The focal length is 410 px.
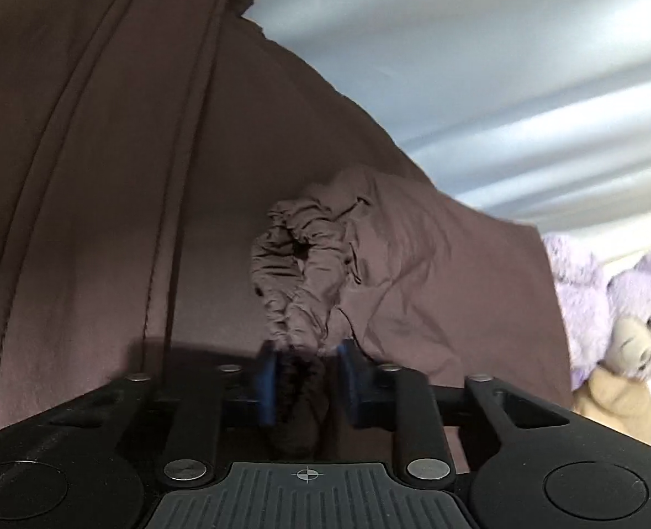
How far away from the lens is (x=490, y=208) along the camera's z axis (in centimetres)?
55.7

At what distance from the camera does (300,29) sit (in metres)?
0.32

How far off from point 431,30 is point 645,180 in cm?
40.4

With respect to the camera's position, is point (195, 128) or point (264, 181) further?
point (264, 181)

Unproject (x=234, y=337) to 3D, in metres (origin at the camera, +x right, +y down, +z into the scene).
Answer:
(-0.032, 0.026, 0.139)

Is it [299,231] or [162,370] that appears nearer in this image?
[162,370]

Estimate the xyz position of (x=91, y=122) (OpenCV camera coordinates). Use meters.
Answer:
(-0.077, -0.048, 0.114)

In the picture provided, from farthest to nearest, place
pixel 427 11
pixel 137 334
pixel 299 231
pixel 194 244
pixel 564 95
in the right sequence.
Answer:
pixel 564 95
pixel 427 11
pixel 299 231
pixel 194 244
pixel 137 334

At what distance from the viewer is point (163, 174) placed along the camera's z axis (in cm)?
13.5

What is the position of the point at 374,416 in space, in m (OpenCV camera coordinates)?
(0.013, 0.038, 0.096)

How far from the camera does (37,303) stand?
0.09 m

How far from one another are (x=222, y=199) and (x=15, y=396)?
0.347ft

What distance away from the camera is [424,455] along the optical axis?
6.6 cm

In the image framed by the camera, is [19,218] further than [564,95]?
No

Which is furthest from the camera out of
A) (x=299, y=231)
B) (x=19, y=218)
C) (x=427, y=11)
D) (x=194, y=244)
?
(x=427, y=11)

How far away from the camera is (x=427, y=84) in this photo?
1.227 feet

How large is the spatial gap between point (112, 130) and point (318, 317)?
0.10 m

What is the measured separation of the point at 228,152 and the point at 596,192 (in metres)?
0.55

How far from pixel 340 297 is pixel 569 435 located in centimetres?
10.5

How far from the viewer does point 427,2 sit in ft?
0.93

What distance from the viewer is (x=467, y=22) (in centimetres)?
29.7

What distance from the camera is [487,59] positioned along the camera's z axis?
1.093ft
